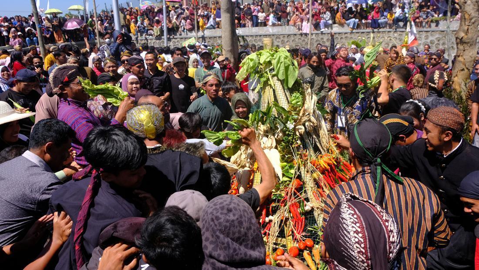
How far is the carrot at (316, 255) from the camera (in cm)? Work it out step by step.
Edges: (316, 245), (317, 264)
Real size ≈ 14.2 cm
Size in the image = sqrt((317 - 316)^2 + (264 - 245)^2) = 19 px
Focal length ≈ 330 px
Depth = focal length * real size / size in the image = 330 * 14.2 / 19 = 246.6 cm
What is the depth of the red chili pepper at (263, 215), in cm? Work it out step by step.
Edges: (265, 206), (261, 224)
Real size ≈ 15.2 cm
Size in the image = sqrt((265 - 261)^2 + (224 - 206)^2) = 18 px
Depth = focal length * real size / size in the image = 330 * 15.2 / 18 = 278.7 cm
